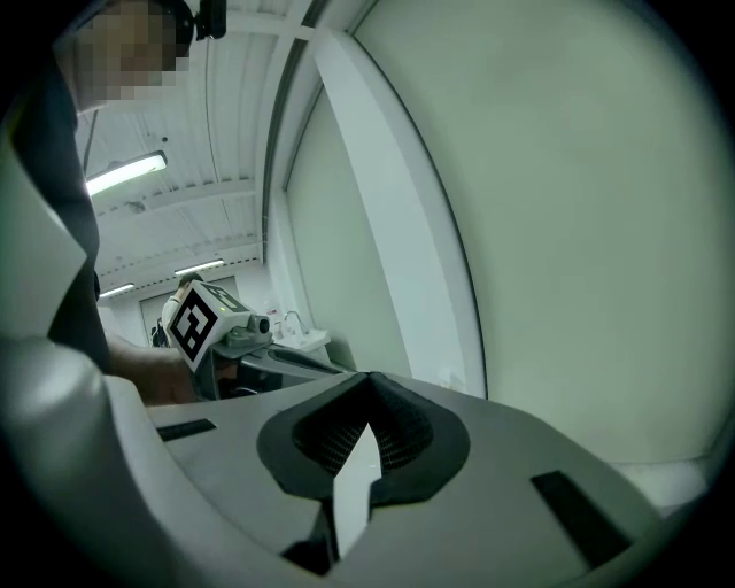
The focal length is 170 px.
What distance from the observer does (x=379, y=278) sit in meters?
0.85

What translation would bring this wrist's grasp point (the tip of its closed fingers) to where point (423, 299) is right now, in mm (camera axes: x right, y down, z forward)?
(153, -33, 342)

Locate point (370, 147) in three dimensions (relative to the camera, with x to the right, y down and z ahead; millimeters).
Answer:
(6, -450, 451)

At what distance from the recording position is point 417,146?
1.394 ft

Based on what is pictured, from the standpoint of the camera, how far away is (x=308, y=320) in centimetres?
195.9

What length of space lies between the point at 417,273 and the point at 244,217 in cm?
366.0

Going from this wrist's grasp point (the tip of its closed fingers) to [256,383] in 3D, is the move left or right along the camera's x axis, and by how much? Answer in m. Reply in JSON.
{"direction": "left", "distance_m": 0.108}

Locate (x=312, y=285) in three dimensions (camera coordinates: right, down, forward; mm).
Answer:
(-568, -63, 1729)

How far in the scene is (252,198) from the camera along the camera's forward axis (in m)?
2.31

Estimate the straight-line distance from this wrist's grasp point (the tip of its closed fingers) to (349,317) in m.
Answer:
1.11

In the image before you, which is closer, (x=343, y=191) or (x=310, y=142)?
(x=343, y=191)

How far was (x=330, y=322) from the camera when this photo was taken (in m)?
1.54

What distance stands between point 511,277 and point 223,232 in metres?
4.40

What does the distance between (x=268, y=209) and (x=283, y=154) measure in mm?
1342

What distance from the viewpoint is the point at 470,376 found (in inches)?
15.58

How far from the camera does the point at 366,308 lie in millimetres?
999

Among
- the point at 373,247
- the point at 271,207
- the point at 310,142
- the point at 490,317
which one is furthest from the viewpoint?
the point at 271,207

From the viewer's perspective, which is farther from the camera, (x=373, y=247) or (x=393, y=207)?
(x=373, y=247)

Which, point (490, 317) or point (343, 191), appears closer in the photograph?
point (490, 317)

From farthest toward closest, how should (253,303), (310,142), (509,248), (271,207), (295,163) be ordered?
(253,303) → (271,207) → (295,163) → (310,142) → (509,248)

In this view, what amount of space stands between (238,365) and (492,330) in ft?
1.92

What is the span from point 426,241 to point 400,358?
2.099 feet

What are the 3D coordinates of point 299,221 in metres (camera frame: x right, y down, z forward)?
(-0.733, -0.748, 1.694)

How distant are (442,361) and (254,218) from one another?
3873 mm

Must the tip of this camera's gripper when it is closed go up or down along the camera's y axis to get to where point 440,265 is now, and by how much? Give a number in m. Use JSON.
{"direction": "up", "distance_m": 0.113}

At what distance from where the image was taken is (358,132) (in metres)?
0.47

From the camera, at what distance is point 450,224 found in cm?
43.5
